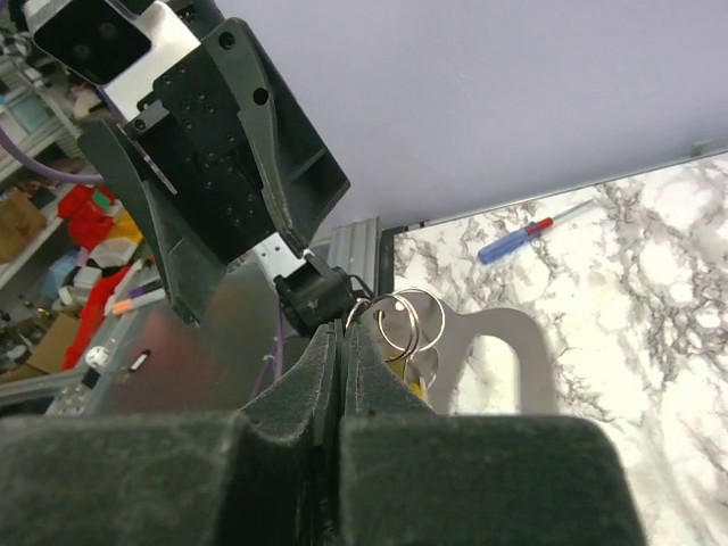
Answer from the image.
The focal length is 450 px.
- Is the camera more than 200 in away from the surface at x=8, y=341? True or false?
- False
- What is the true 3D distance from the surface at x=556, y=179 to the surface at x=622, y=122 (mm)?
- 127 mm
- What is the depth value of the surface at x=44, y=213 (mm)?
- 2237 mm
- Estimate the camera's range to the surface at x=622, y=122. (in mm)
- 692 mm
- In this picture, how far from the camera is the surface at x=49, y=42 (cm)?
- 19.3 cm
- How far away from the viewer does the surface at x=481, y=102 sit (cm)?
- 68.1 cm
